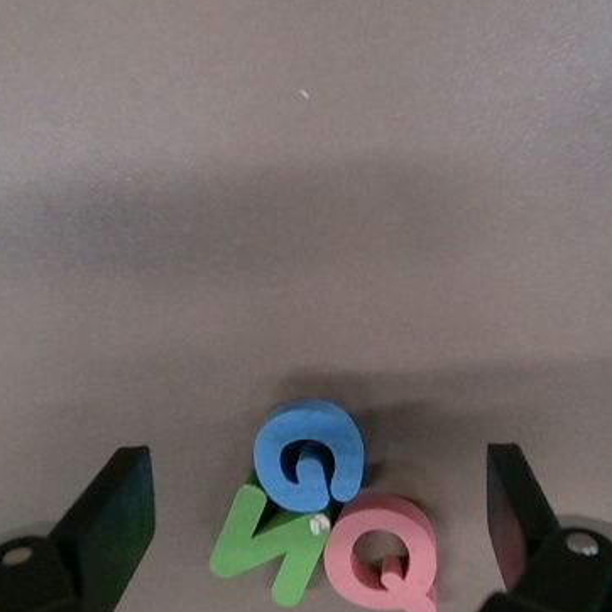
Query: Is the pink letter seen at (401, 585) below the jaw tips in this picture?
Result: Yes
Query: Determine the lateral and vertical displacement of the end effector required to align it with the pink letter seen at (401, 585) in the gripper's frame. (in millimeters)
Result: Right 22 millimeters; down 48 millimeters
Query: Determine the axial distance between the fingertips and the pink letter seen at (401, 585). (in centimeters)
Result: Around 2.1 centimeters
